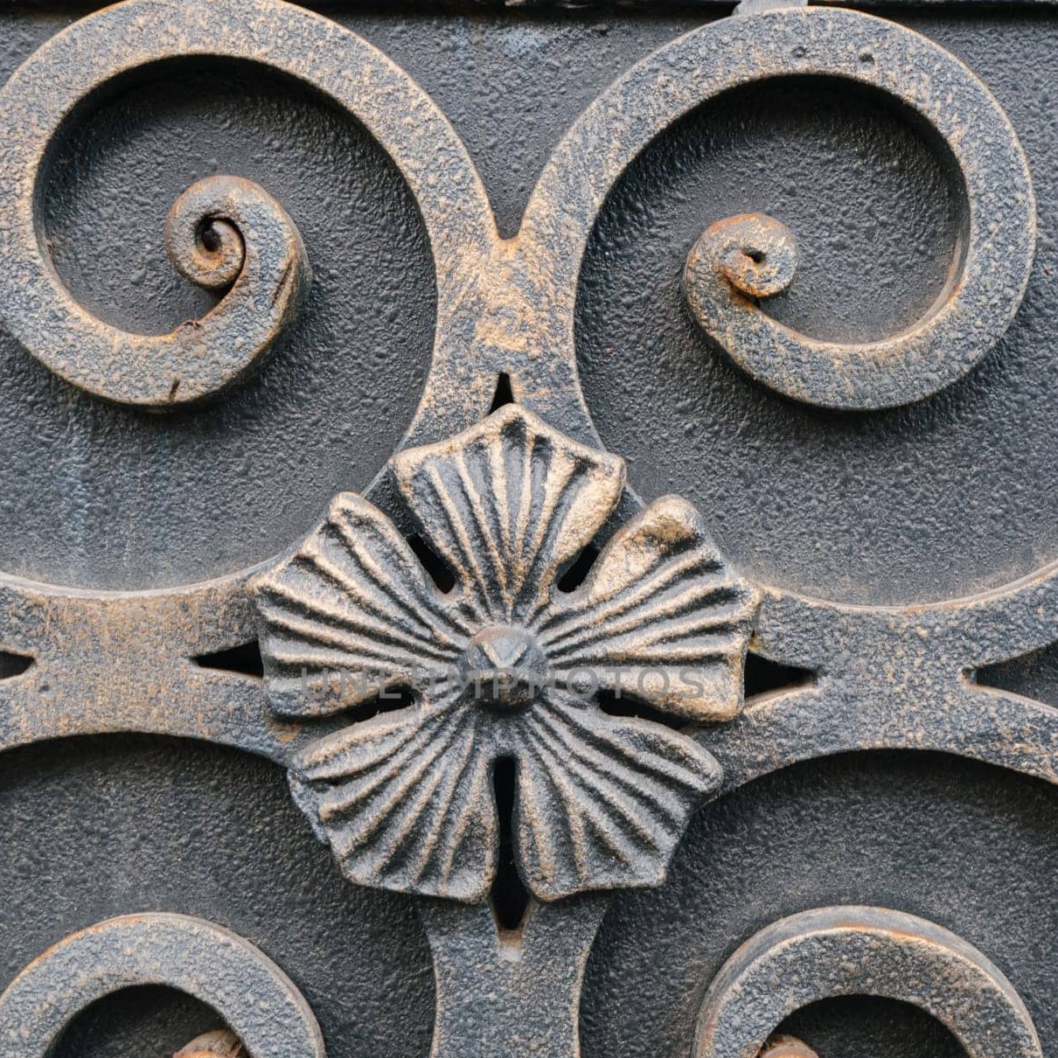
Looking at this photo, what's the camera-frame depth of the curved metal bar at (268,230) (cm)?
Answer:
It's about 36.0 cm away.
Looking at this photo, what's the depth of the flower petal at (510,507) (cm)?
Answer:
It's about 35.4 cm away.
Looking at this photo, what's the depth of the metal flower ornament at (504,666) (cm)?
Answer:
It's about 34.7 cm away.
